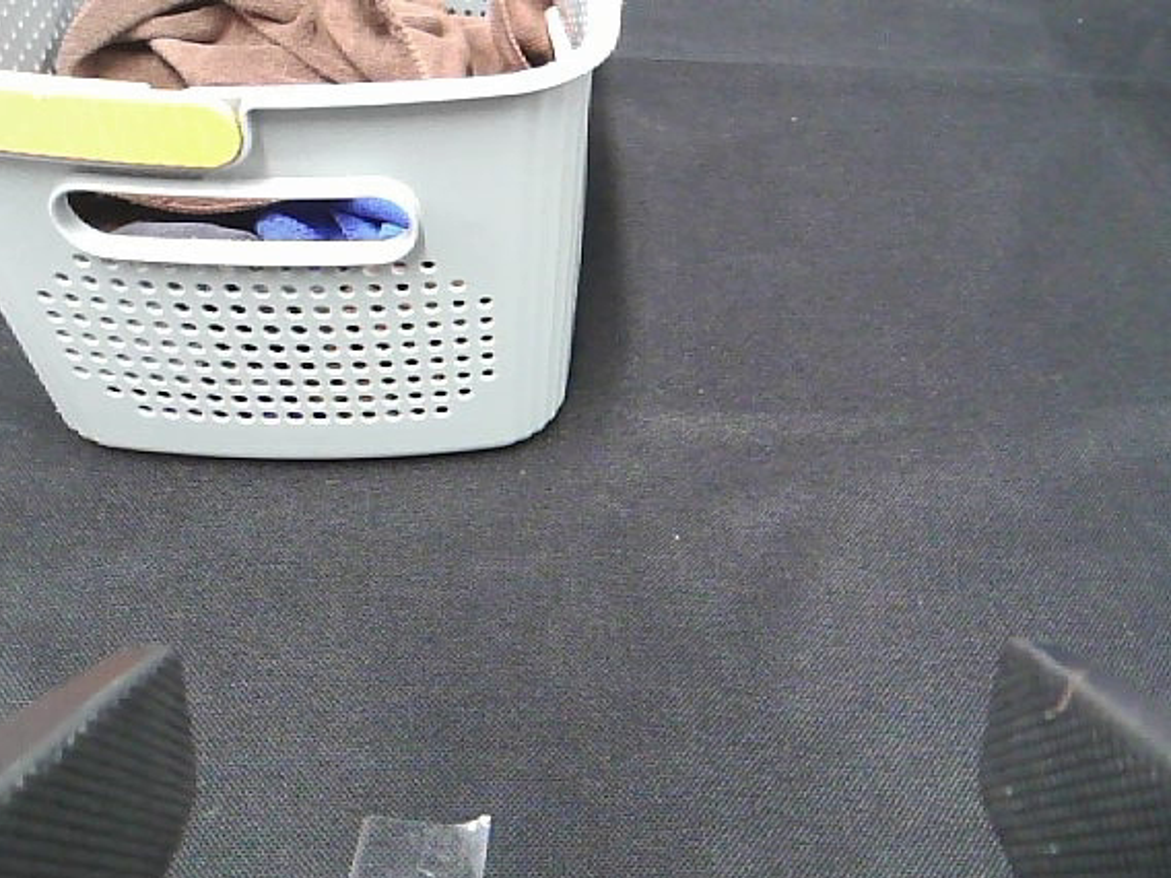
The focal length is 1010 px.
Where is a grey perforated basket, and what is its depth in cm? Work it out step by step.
Pixel: (421, 341)
Edges: (14, 333), (583, 212)
Size in the image = sqrt((583 - 14)^2 + (333 - 212)^2) = 582 px
Physical size: about 22.7 cm
Depth = focal length * physical size / size in the image = 1010 * 22.7 / 582 = 39.4 cm
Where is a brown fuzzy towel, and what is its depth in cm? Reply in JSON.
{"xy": [161, 42], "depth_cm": 48.8}
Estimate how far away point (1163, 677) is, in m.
0.40
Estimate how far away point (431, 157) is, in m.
0.34
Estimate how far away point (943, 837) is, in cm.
35.8
